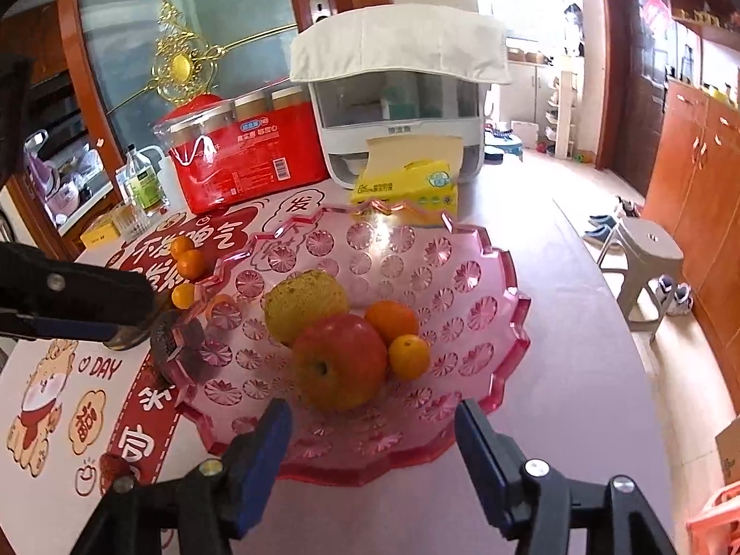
1. If the camera were level and pointing due south, would the pink scalloped bowl located at (228, 367) be toward the east or west?
East
2. When grasped by the same hand, would the red-yellow apple located at (340, 353) stick out less far from the fingers than the pink scalloped bowl located at (228, 367)?
Yes
